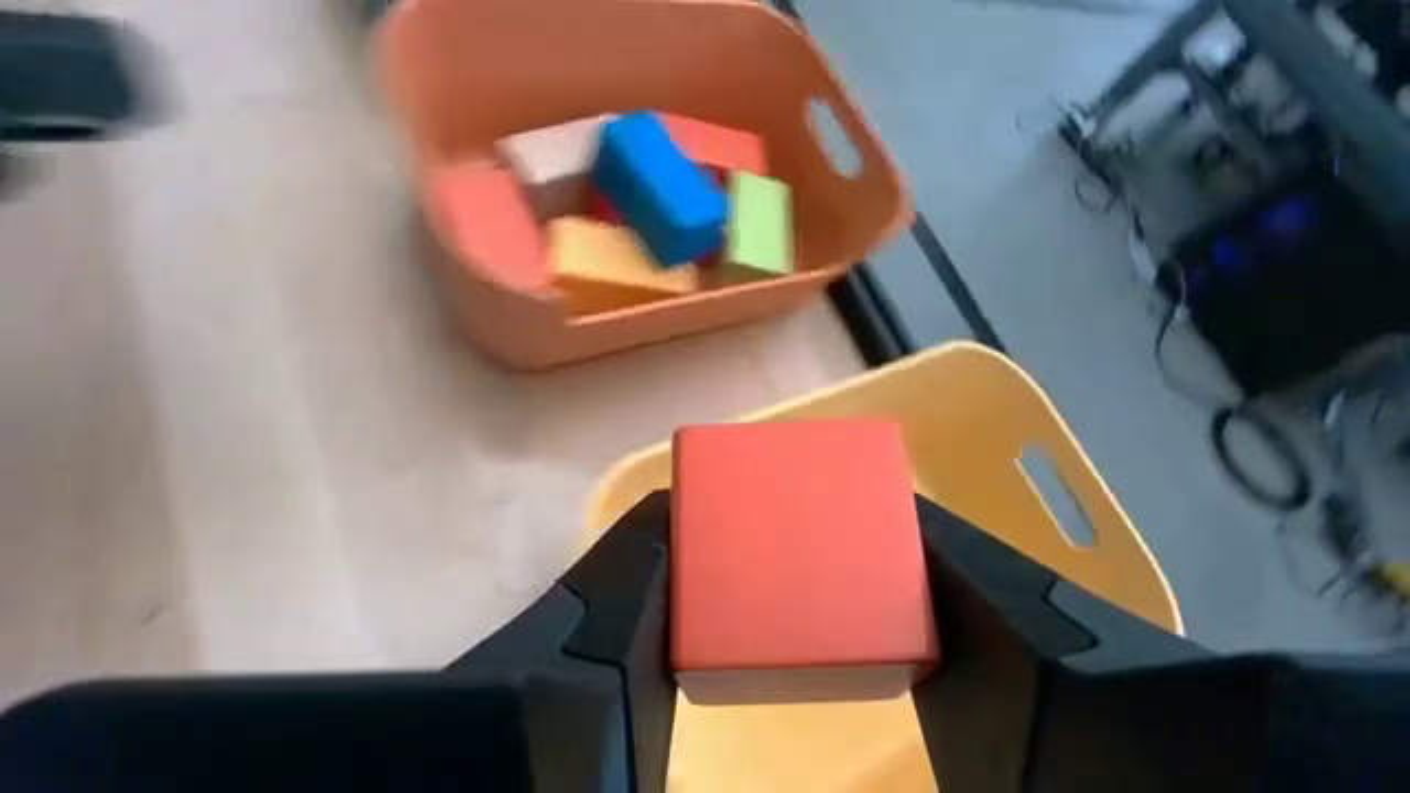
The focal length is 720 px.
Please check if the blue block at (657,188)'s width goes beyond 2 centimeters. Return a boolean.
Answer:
true
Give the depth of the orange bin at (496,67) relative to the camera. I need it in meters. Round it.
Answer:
approx. 0.30 meters
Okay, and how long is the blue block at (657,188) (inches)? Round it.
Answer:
approx. 3 inches
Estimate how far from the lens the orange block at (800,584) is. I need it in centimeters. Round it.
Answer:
approx. 8 centimeters
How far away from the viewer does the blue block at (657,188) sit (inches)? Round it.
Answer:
approx. 11 inches
